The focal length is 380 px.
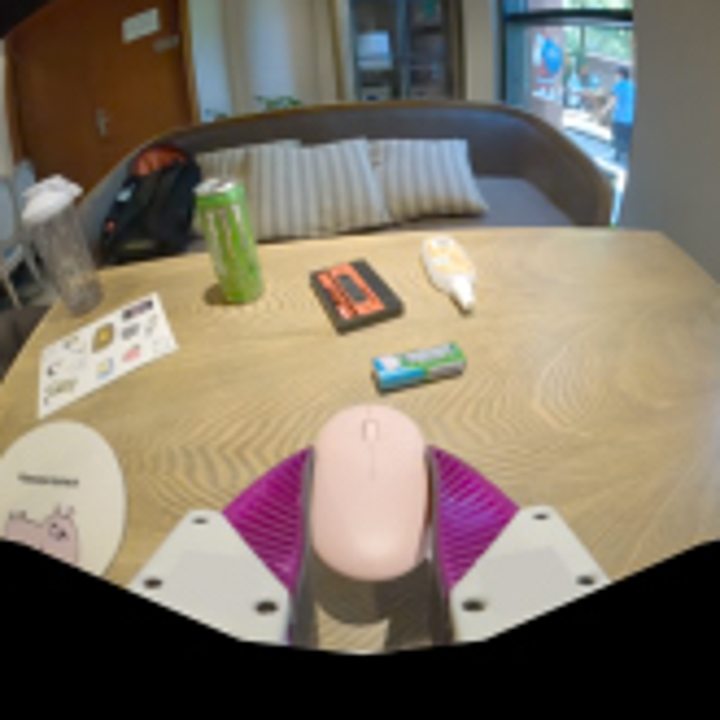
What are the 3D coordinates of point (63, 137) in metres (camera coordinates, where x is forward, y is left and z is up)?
(2.039, 2.579, 1.768)

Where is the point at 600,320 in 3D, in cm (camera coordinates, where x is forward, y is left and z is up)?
(39.3, -28.9, 3.8)

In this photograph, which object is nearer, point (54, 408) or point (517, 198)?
point (54, 408)

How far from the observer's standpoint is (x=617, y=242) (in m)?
0.53

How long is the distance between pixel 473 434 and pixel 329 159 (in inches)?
44.96

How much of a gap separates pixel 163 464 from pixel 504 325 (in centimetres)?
37.2

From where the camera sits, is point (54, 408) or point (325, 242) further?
point (325, 242)

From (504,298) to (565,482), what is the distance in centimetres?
24.7

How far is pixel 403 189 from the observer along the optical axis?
43.01 inches

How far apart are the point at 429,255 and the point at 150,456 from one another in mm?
406

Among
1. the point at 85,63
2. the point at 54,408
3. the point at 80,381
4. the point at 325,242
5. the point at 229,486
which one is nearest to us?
the point at 229,486

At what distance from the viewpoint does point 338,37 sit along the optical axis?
177.0 centimetres

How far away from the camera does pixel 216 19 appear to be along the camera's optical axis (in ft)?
5.77

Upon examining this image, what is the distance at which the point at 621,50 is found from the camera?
2.805ft

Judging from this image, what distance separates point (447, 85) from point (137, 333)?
2788 mm

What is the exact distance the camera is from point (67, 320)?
18.59 inches

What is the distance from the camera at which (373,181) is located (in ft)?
3.65

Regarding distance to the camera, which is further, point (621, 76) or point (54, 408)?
point (621, 76)

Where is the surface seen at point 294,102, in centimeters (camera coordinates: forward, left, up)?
(182.5, 38.9, 147.3)

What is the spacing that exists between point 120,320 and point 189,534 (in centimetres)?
47.6

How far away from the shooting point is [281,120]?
127.2 centimetres

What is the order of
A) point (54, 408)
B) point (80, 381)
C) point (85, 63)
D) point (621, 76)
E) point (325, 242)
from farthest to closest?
point (85, 63) > point (621, 76) > point (325, 242) > point (80, 381) > point (54, 408)

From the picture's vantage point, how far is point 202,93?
6.968 ft
